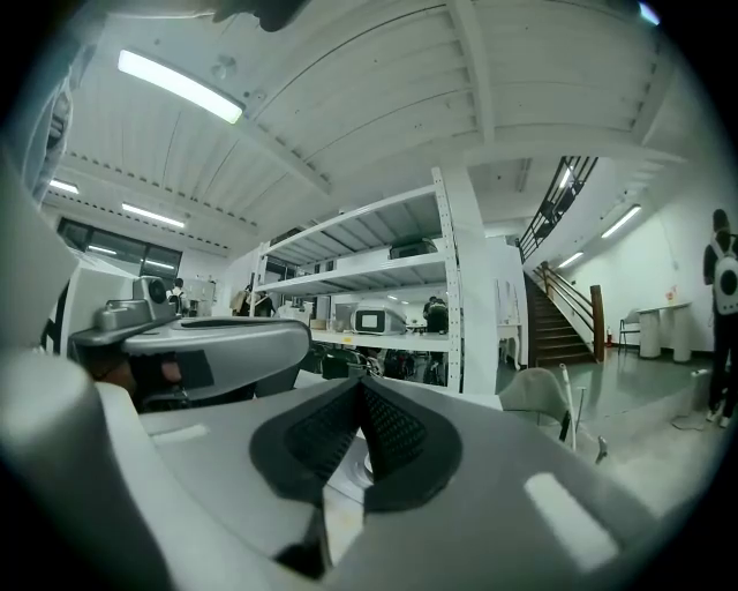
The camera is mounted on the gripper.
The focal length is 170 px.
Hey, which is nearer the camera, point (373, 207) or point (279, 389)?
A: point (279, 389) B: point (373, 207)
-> A
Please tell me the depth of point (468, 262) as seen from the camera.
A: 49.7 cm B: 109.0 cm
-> B
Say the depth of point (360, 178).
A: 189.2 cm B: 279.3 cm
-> A
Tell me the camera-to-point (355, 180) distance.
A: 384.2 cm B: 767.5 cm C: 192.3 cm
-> C
